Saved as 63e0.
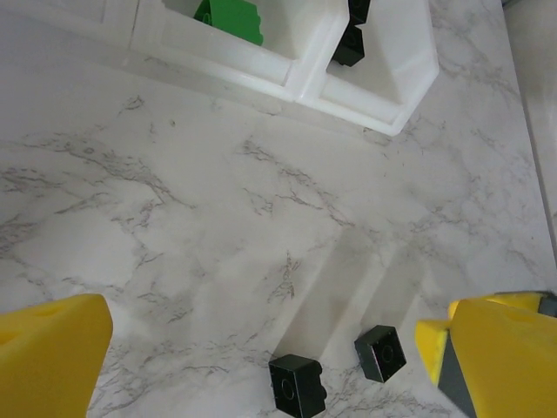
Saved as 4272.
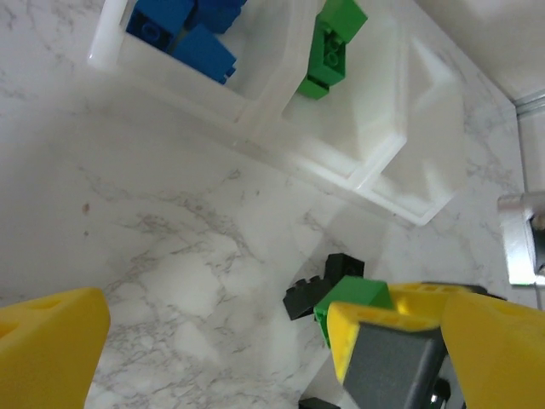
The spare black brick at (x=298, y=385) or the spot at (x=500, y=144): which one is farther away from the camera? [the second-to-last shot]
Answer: The spot at (x=500, y=144)
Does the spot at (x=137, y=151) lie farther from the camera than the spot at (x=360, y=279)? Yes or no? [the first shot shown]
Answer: No
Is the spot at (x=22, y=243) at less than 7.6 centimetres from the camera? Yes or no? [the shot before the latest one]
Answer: No
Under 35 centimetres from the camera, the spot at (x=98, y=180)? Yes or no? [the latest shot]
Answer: Yes
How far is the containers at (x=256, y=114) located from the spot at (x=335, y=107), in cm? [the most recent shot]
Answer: 14.8 centimetres
